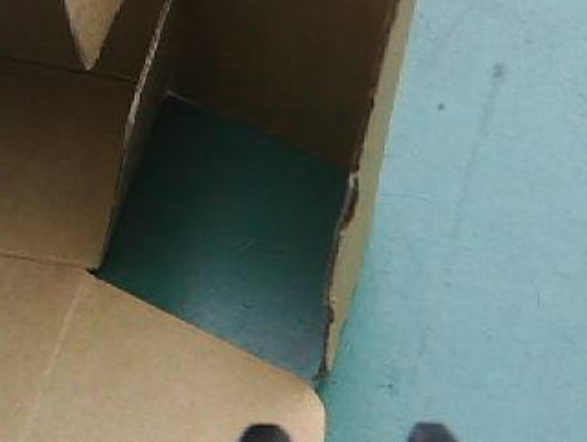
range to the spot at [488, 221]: 14.6 inches
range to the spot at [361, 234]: 12.1 inches
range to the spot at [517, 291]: 13.8 inches
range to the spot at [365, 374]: 12.8 inches
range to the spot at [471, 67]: 16.6 inches
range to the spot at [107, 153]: 14.7 inches
